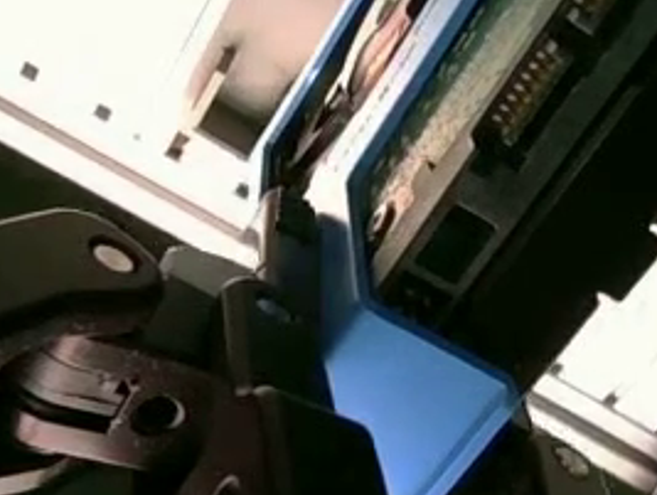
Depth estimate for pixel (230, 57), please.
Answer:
470 mm
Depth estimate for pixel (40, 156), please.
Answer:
498 mm
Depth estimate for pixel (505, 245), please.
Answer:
127 mm
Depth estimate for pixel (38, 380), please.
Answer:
103 mm
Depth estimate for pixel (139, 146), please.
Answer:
498 mm
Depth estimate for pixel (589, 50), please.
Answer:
123 mm
